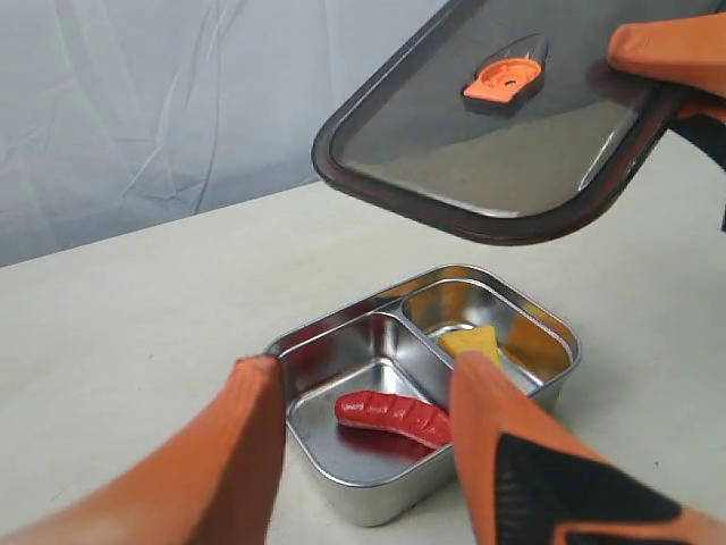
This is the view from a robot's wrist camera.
<question>If this photo were mirrored horizontally, which would appear on the right, the red sausage @ 369,409 or the yellow cheese @ 480,340?</question>
<answer>the red sausage</answer>
<question>To shift a zoomed-in viewing window from the red sausage @ 369,409 over to the dark lid @ 497,133, would the window move left or right?</question>
<answer>right</answer>
<question>With a dark bar growing down from the image's top, would the dark lid @ 497,133 stay uncovered longer than the yellow cheese @ 480,340?</question>
<answer>no</answer>
<question>To centre the yellow cheese @ 480,340 in the next shot, should the wrist yaw right or left?</question>
<answer>right</answer>
<question>If the gripper traveled in a straight line from the camera to each object, which trip would be shorter, the red sausage @ 369,409 or the dark lid @ 497,133?</question>
<answer>the dark lid</answer>
<question>If the dark lid @ 497,133 and the red sausage @ 369,409 swapped places, would the dark lid @ 497,133 look smaller to the camera afterward?</question>
<answer>yes</answer>
